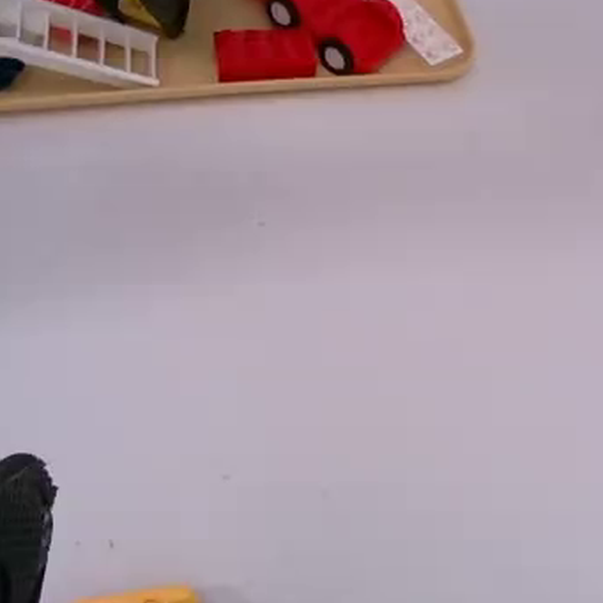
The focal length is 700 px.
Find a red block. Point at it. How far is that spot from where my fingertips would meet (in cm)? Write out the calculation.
Where the fingertips would meet: at (385, 490), depth ≈ 9.5 cm
Red block: at (250, 55), depth ≈ 44.5 cm
Forward = object depth - fingertip depth = 44.5 - 9.5 = 35.0 cm
Right of the fingertips ≈ -8.4 cm
Down from the fingertips ≈ -15.1 cm
Straight-line distance = sqrt(forward^2 + right^2 + down^2) = sqrt(35.0^2 + (-8.4)^2 + (-15.1)^2) = 39.0 cm
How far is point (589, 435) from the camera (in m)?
0.380
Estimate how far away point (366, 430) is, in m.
0.358
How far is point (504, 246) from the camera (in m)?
0.434
